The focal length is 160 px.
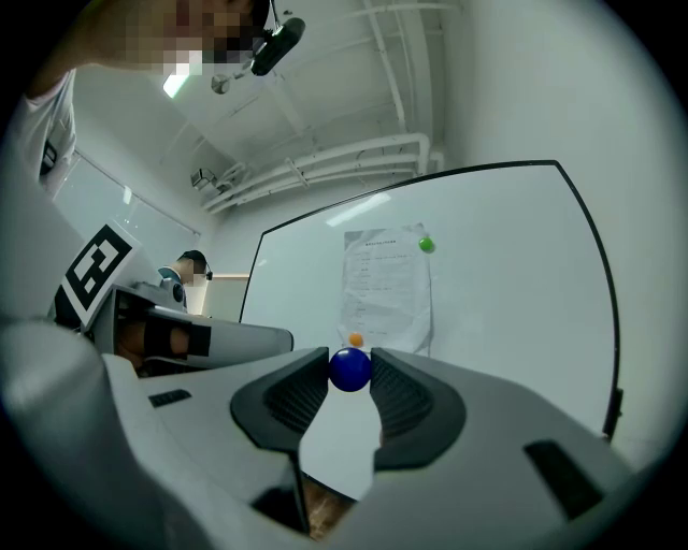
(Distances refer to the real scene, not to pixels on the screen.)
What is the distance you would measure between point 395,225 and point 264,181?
2310mm

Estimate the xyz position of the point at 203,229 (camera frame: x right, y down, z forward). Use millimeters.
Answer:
(-2672, -805, 2399)

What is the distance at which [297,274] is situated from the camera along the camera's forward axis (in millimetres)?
529

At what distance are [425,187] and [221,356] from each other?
0.506 m

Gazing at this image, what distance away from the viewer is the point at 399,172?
5.068ft

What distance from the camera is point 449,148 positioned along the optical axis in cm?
139.3

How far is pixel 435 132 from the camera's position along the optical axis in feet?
4.762

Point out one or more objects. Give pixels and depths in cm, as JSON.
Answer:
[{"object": "blue magnet", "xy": [349, 367], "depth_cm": 10.4}]

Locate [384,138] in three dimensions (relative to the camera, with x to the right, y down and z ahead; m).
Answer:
(0.338, -1.223, 1.209)

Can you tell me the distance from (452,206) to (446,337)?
0.293 m

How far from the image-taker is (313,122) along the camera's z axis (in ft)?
5.598

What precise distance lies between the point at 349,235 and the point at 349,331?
0.243m

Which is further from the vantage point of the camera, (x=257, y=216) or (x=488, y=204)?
(x=257, y=216)

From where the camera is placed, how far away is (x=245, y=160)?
90.31 inches

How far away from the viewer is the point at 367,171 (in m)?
1.591

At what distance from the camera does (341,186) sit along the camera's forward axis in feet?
5.934

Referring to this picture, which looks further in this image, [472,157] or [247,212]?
[247,212]

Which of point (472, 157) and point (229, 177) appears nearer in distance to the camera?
point (472, 157)
